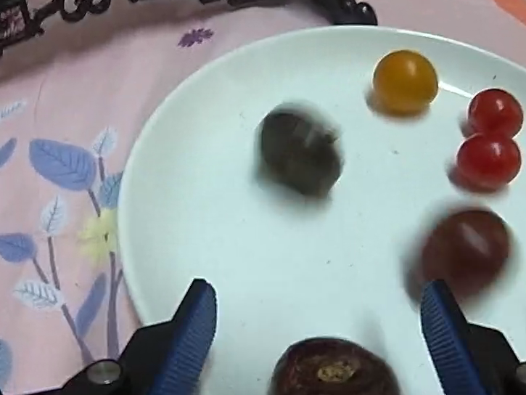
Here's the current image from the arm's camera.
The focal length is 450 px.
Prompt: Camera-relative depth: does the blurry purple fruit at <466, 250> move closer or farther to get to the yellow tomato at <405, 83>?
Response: farther

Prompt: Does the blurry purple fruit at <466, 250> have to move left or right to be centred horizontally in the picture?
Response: left

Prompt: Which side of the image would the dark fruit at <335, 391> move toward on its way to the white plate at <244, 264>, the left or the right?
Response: left

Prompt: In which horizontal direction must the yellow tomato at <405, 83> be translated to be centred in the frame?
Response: left

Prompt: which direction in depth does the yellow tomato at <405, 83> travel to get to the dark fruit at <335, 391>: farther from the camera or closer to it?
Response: closer

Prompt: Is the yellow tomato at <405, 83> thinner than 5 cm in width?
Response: yep

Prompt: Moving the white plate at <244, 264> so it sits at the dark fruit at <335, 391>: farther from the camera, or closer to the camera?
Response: closer

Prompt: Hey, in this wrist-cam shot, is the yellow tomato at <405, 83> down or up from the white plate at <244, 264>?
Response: up

